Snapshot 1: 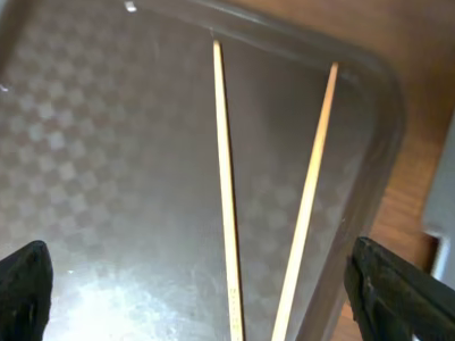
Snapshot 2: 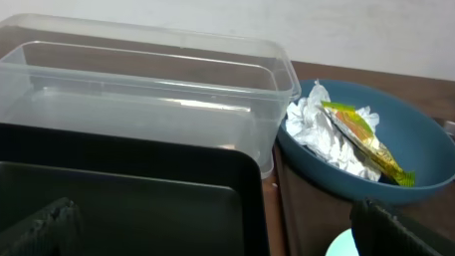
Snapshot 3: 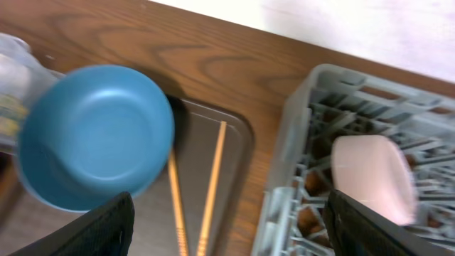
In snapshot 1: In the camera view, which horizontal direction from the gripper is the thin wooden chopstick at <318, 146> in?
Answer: right
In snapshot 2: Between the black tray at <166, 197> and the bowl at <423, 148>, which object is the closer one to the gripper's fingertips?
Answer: black tray
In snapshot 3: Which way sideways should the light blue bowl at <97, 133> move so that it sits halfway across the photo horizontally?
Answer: right
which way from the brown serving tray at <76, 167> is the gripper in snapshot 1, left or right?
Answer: right
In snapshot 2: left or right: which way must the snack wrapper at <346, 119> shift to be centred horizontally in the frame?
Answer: left
